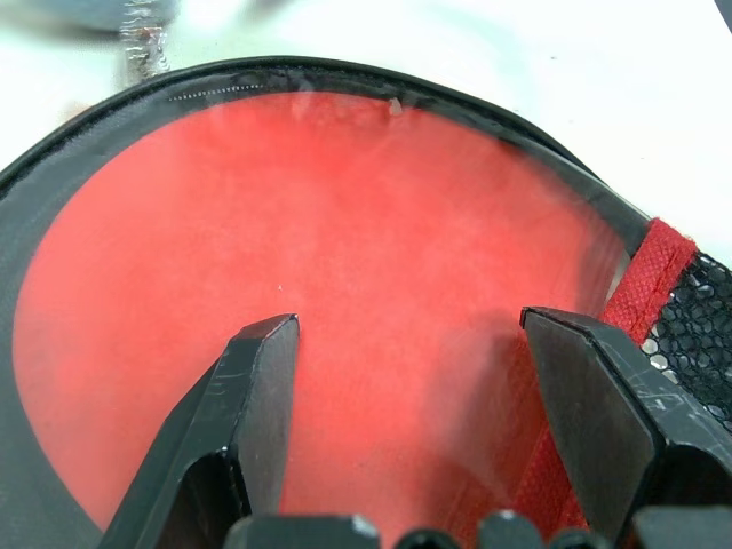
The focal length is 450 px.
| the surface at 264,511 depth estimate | 70mm |
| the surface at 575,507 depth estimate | 84mm |
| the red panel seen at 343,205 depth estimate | 131mm |
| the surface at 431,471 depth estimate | 95mm |
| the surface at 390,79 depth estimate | 152mm |
